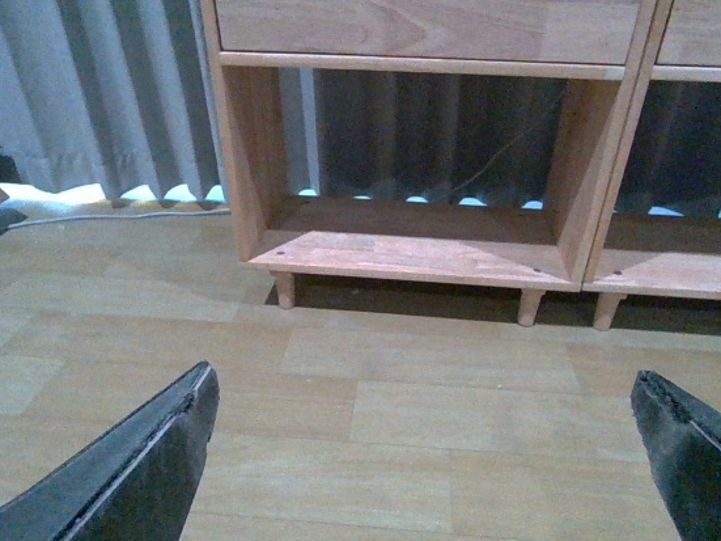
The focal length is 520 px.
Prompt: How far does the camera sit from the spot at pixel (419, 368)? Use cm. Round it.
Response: 90 centimeters

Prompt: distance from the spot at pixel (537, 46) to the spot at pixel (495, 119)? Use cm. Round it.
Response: 41 centimeters

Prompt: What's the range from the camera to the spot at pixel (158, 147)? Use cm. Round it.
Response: 128 centimeters

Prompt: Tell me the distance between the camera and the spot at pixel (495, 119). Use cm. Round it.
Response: 109 centimeters

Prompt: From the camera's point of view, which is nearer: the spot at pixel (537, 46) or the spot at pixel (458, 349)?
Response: The spot at pixel (537, 46)

